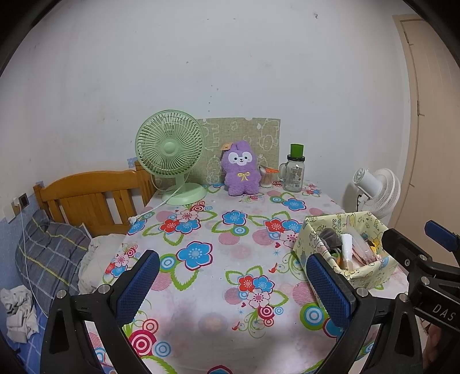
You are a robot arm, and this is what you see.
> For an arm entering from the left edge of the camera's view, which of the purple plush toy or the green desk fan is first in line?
the green desk fan
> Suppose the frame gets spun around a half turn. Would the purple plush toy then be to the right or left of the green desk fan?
left
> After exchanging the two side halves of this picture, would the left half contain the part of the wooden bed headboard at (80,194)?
no
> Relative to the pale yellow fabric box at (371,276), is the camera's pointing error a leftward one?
yes
